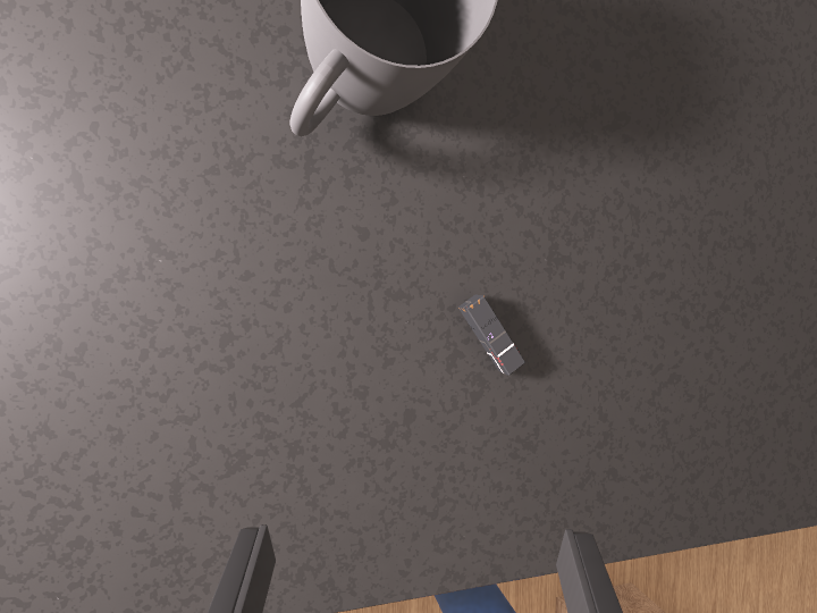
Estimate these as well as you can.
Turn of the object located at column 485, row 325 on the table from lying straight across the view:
56 degrees
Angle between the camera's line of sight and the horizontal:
75 degrees
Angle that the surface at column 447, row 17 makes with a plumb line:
6 degrees
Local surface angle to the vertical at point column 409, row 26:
89 degrees
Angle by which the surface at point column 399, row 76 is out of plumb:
1 degree
